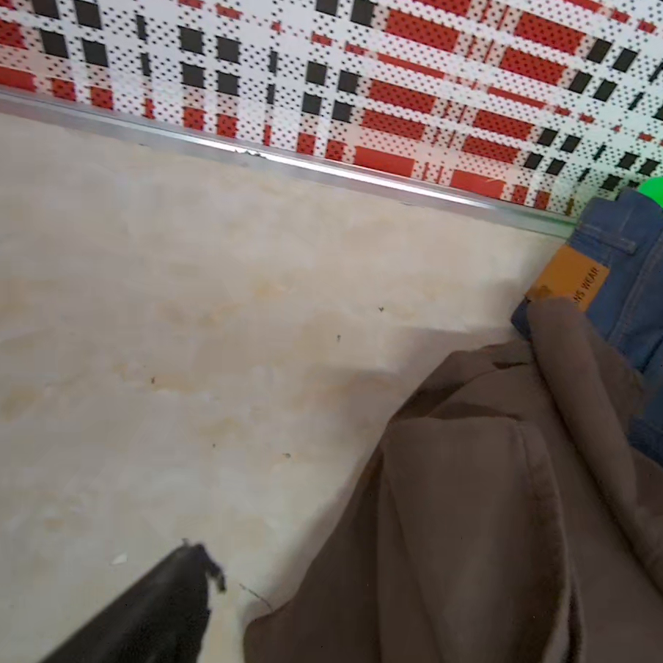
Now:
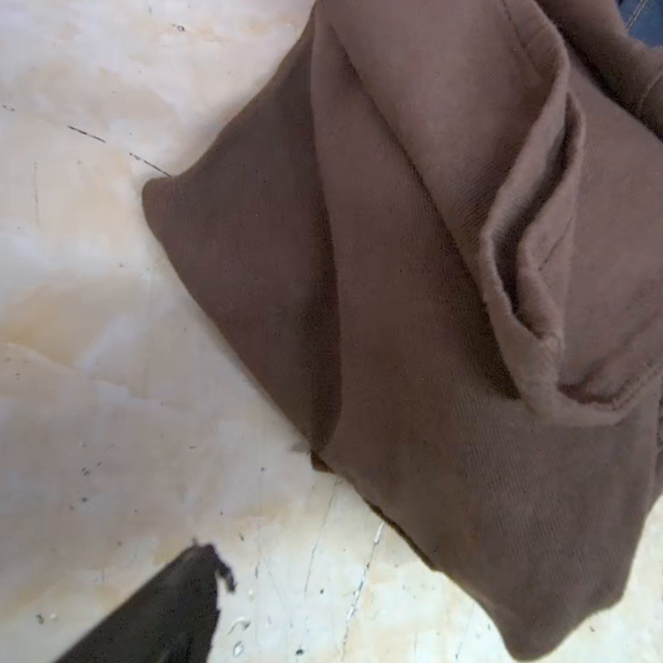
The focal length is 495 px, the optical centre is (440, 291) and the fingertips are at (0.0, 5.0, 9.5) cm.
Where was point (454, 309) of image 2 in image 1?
out of view
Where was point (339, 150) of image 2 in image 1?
[393, 610]
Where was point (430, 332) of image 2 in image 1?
out of view
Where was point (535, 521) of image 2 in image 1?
out of view
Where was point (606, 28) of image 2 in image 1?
[618, 479]
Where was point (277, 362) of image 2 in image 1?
out of view
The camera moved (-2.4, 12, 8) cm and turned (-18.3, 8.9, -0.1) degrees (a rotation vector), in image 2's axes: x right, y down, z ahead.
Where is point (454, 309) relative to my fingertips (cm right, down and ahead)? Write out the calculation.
Match in image 1: out of view, so can't triangulate
Estimated depth ≈ 15.8 cm
Right of the camera = (x - centre x) * depth / focal length = (454 - 440) * 15.8 / 495 = 0.4 cm
Down from the camera = (y - centre y) * depth / focal length = (309 - 291) * 15.8 / 495 = 0.6 cm
Offset = (right, down, depth) - fingertips = (0.4, 0.6, 15.8) - (0.0, 5.0, 9.5) = (0.4, -4.4, 6.3) cm
If I closed now, would that point be between the fingertips? no
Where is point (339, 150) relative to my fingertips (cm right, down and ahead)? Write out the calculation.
Match in image 1: (393, 610)
Lens distortion: small, but non-square pixels can throw off triangulation
Estimated depth ≈ 19.4 cm
Right of the camera ≈ -4.0 cm
Down from the camera ≈ -5.2 cm
Offset = (right, down, depth) - fingertips = (-4.0, -5.2, 19.4) - (0.0, 5.0, 9.5) = (-4.0, -10.2, 9.9) cm
If I closed now, would that point be between the fingertips? no
